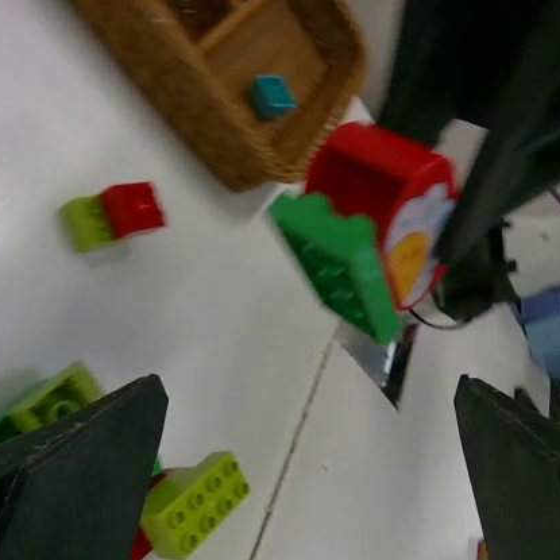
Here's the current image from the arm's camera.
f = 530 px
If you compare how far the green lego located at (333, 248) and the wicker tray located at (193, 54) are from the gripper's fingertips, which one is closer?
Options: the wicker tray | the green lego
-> the green lego
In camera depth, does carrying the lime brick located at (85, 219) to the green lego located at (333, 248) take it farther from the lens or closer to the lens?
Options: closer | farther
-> closer
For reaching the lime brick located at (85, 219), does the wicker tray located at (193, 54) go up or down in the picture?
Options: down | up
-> down
